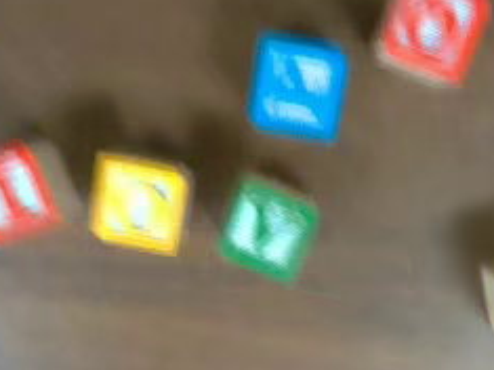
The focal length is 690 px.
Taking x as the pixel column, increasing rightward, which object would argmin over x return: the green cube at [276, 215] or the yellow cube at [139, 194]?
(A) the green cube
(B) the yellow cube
B
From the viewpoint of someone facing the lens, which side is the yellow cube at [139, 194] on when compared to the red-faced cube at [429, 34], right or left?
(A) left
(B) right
B
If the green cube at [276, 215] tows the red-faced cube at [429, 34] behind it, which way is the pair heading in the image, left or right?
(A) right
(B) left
B
